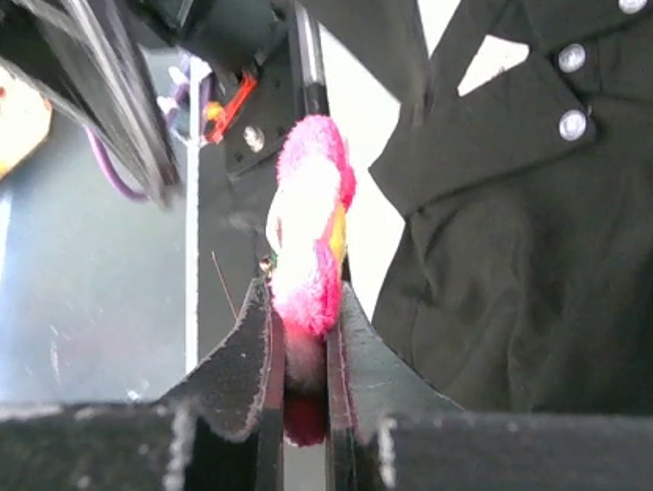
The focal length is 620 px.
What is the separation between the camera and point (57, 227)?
0.60 metres

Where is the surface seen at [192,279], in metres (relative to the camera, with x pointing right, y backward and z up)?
(-0.094, -0.431, -0.023)

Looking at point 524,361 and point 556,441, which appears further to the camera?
point 524,361

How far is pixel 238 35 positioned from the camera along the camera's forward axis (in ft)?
1.34

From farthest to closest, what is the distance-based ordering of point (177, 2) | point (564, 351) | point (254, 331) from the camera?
point (177, 2) > point (564, 351) > point (254, 331)

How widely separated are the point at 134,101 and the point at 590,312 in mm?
175

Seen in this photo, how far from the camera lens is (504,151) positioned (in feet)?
0.94

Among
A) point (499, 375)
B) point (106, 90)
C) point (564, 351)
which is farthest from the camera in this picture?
point (499, 375)

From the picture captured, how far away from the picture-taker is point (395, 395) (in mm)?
80

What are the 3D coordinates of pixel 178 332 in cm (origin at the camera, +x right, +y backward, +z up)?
(-10.2, -42.6, -6.0)

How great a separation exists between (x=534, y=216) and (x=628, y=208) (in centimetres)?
3.9

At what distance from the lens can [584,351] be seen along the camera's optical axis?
0.22 m

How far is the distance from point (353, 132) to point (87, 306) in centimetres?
29.0

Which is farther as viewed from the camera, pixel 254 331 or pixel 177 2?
pixel 177 2

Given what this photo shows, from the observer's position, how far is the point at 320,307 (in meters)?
0.11

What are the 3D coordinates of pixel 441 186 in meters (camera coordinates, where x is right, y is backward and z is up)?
(0.057, -0.304, 0.029)

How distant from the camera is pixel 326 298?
0.11m

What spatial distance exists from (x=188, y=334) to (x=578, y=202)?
0.27 meters

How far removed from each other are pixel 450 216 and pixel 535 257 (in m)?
0.05

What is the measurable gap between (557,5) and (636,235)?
4.85 inches

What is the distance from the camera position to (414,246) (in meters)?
0.31

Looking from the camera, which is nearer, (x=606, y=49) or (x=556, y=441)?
(x=556, y=441)

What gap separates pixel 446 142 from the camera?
12.21 inches
